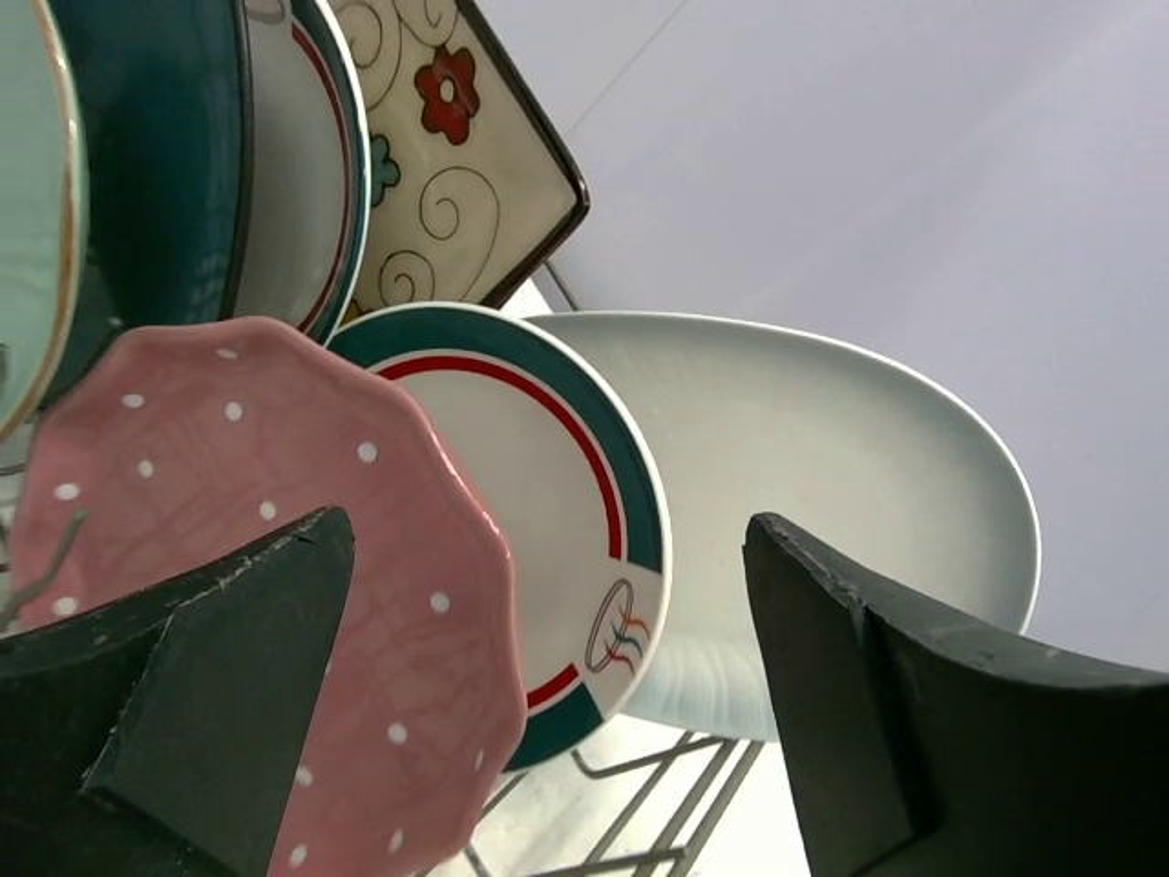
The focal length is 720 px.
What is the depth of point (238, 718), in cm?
10.2
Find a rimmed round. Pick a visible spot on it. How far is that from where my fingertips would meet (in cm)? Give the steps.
Where the fingertips would meet: at (544, 526), depth ≈ 14.9 cm
Rimmed round: at (532, 494), depth ≈ 30.0 cm
Ahead = object depth - fingertip depth = 30.0 - 14.9 = 15.1 cm
Right of the fingertips ≈ -1.1 cm
Down from the fingertips ≈ 0.3 cm
Total distance = √(ahead² + right² + down²) = √(15.1² + (-1.1)² + 0.3²) = 15.1 cm
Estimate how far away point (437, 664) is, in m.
0.21
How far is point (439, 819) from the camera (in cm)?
21.7
